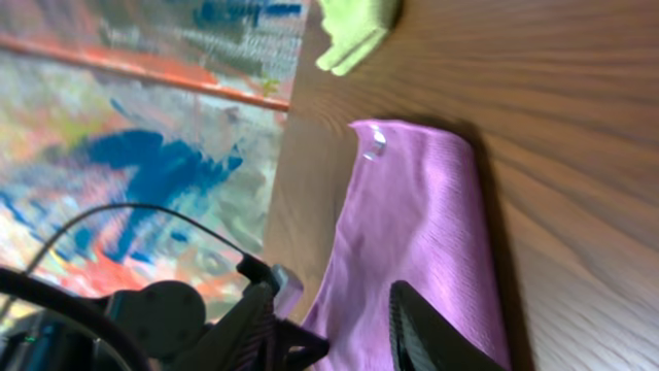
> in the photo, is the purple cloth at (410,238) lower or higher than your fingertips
higher
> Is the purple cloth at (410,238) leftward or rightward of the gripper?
right
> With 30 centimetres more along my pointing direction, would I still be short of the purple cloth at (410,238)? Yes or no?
no
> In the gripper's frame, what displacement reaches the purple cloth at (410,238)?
6.1 centimetres to the right; 6.8 centimetres down; 13.7 centimetres forward
